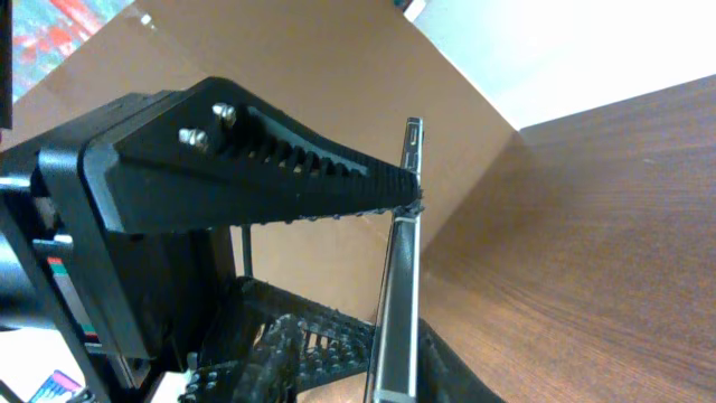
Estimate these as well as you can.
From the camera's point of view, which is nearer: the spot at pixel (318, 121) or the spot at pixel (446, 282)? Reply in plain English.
Of the spot at pixel (318, 121) and the spot at pixel (446, 282), the one in front from the camera's view is the spot at pixel (446, 282).
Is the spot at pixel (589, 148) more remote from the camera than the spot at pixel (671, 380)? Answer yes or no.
yes
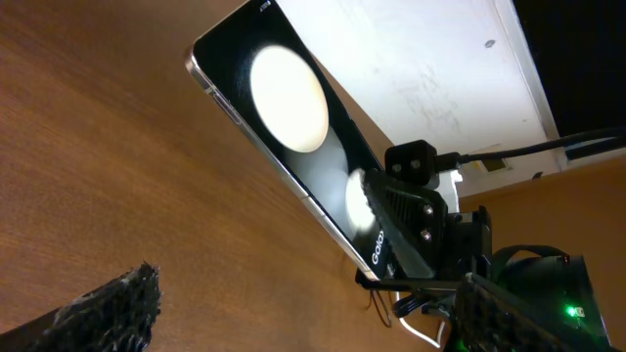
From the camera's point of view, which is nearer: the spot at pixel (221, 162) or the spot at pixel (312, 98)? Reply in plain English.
Of the spot at pixel (221, 162) and the spot at pixel (312, 98), the one in front from the camera's view is the spot at pixel (312, 98).
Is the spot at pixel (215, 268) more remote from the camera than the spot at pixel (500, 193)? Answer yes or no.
no
